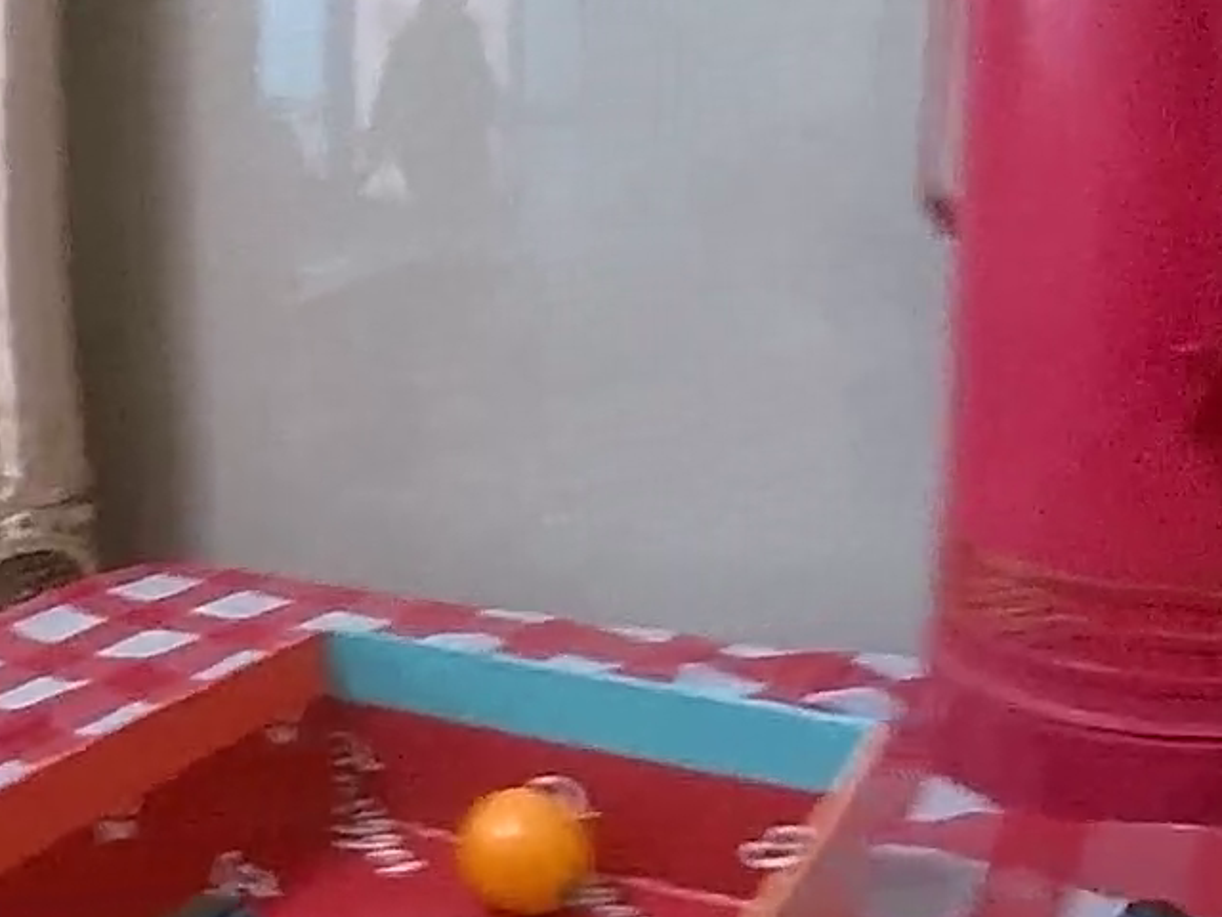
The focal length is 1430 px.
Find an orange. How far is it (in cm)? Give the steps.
Position in the image: (520, 849)
Endpoints: (457, 851), (592, 851)
Apparent size = 592 − 457 = 135 px
True size ≈ 3.4 cm
Distance from the camera = focal length × true size ÷ apparent size = 1430 × 3.4 ÷ 135 = 36.0 cm
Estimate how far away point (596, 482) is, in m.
0.631
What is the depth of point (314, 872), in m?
0.379
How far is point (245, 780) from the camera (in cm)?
37.0
